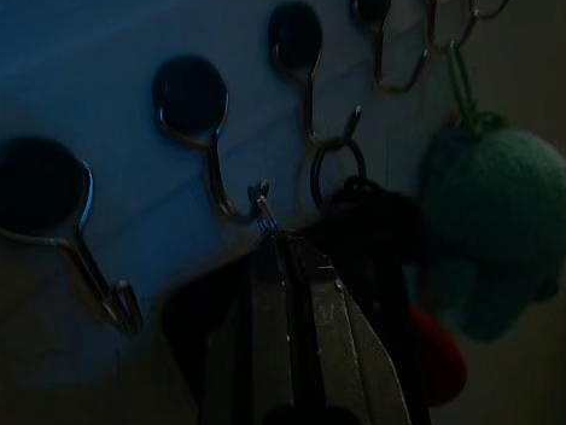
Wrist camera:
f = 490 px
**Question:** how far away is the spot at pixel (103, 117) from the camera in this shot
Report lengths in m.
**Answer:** 0.104

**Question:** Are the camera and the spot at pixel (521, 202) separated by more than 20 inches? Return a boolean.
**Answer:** false

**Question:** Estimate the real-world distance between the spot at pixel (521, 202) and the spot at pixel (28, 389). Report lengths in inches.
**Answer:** 7.5

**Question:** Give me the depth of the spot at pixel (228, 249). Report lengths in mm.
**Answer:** 135

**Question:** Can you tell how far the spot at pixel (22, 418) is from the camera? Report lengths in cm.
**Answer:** 9.9

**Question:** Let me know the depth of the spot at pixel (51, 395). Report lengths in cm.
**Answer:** 10.3

